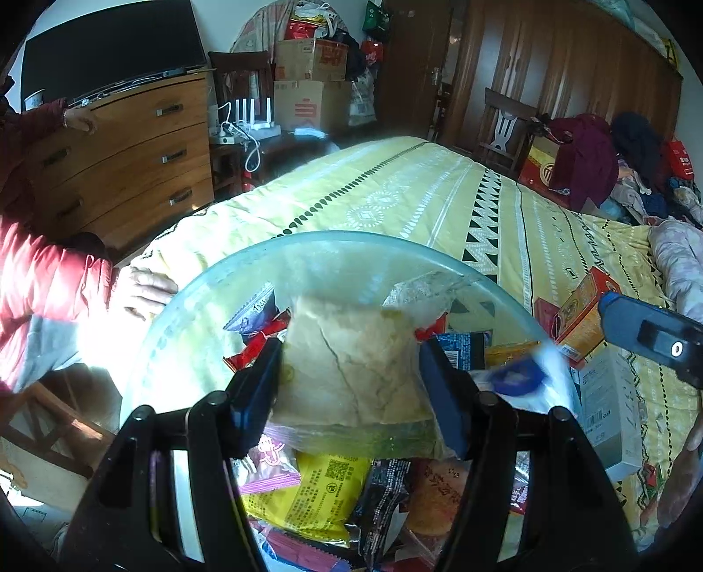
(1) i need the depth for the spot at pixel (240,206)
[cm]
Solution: 47.7cm.
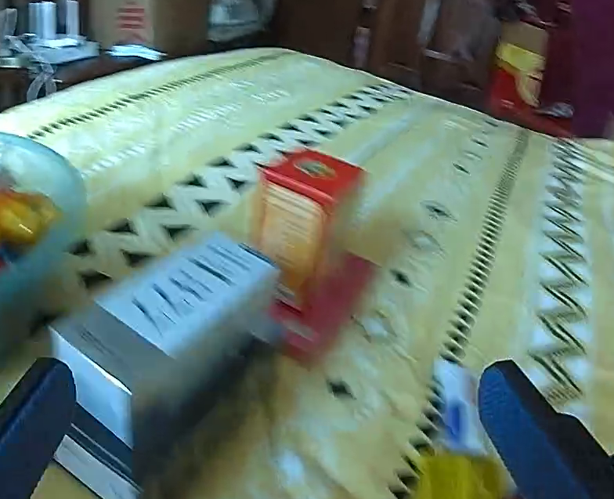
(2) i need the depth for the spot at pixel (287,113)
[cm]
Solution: 97.2cm.
